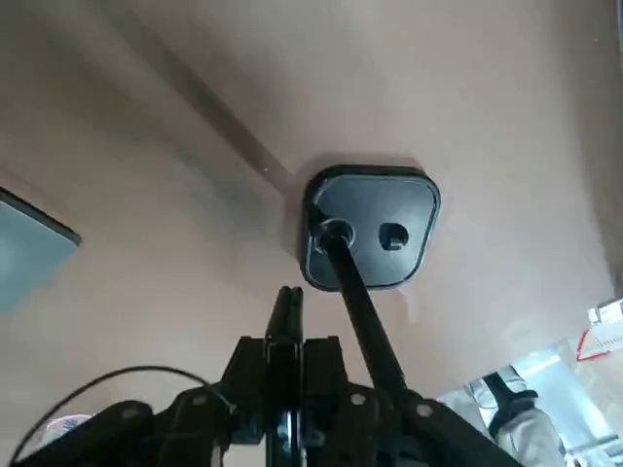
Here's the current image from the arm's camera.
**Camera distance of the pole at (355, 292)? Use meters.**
The camera is 0.272 m from the pole at (355, 292).

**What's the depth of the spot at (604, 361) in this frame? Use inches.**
73.1 in from the camera.

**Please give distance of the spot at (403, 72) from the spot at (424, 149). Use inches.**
Straight line: 2.7 in.

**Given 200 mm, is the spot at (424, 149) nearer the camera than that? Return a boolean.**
false

